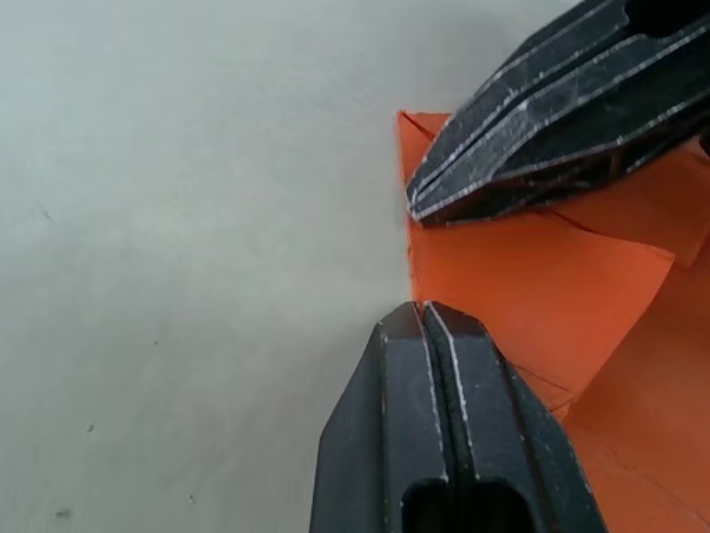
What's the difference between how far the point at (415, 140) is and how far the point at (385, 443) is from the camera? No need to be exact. The point at (415, 140) is 7 cm farther back.
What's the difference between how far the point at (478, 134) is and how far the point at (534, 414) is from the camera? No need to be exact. The point at (478, 134) is 4 cm farther back.
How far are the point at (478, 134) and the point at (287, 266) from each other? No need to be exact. I get 4 cm.
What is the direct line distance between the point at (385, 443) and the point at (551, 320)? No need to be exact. I get 5 cm.
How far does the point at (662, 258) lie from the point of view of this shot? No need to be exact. Estimated at 11 cm.
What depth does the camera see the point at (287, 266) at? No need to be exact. The point at (287, 266) sits about 11 cm away.
